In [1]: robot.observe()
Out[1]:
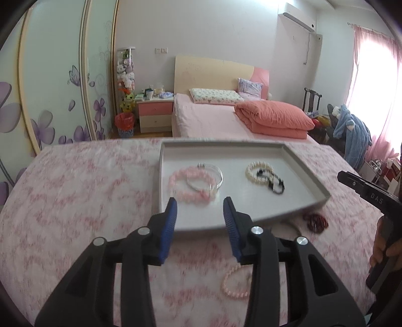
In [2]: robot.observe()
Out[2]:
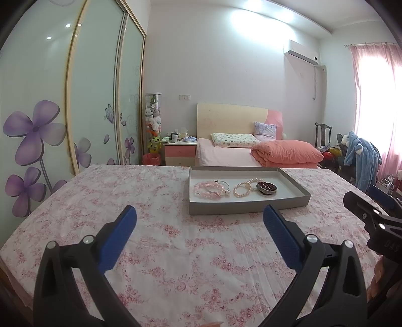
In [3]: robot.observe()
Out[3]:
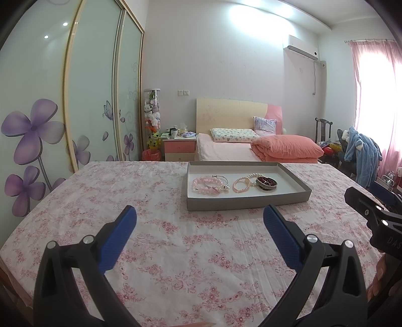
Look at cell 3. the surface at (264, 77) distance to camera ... 216.2 centimetres
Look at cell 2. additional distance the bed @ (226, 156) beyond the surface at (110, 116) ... 37.7 centimetres
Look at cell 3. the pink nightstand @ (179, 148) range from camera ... 214.9 centimetres
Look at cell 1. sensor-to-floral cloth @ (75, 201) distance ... 20.6 centimetres
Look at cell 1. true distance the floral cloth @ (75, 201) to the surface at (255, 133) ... 129.8 centimetres
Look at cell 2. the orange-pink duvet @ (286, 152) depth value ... 129.0 centimetres
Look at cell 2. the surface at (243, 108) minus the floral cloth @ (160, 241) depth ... 204.3 centimetres
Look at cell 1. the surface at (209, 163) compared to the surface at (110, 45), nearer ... The surface at (209, 163)
